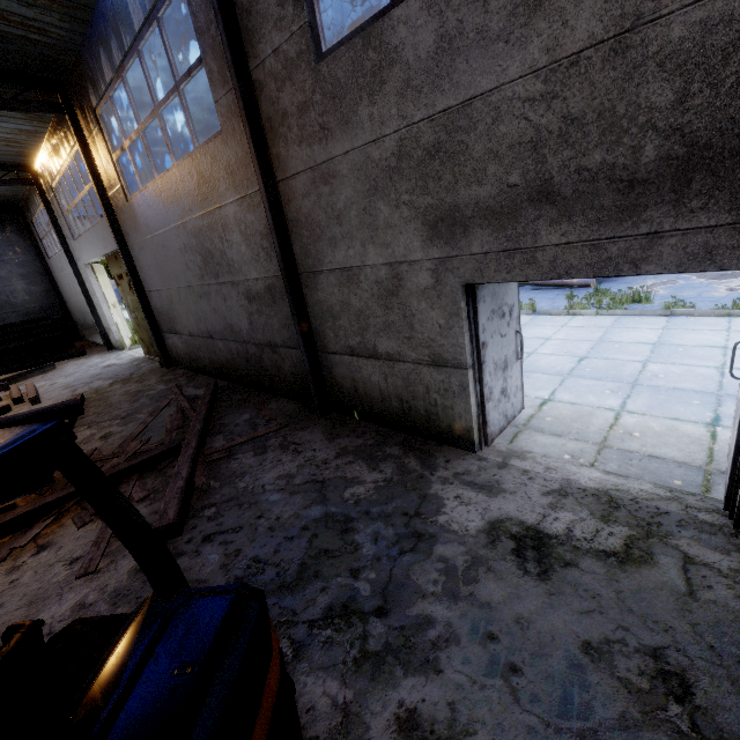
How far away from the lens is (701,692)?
7.26ft

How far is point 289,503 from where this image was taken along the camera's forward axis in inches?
179

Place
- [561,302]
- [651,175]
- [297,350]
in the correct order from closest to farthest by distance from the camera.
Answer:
[651,175] → [297,350] → [561,302]

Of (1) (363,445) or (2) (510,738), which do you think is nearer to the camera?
(2) (510,738)

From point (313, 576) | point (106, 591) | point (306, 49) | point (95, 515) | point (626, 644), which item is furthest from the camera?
point (95, 515)

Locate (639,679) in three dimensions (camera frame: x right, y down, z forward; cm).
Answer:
(169, 194, 232)

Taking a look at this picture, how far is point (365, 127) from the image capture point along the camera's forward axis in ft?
13.6

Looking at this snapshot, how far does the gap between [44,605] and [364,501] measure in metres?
3.40

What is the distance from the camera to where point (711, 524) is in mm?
3244

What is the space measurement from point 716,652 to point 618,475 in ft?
6.24

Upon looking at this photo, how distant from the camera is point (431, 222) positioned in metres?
4.03

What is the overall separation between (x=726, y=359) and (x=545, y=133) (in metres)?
5.78

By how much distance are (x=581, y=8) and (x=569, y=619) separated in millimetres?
4407

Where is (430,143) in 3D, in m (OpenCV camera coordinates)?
(0.61, -2.27, 3.72)

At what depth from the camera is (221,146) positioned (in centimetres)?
607

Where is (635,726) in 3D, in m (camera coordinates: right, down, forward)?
(1.52, 2.05, 2.12)

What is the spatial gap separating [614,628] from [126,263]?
13.2 meters

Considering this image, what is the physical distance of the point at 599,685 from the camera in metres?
2.33

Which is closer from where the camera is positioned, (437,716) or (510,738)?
(510,738)

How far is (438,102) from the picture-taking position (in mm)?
3518

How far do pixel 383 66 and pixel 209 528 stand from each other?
540 cm

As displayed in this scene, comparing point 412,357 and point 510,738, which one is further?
point 412,357

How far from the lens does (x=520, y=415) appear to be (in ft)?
18.6
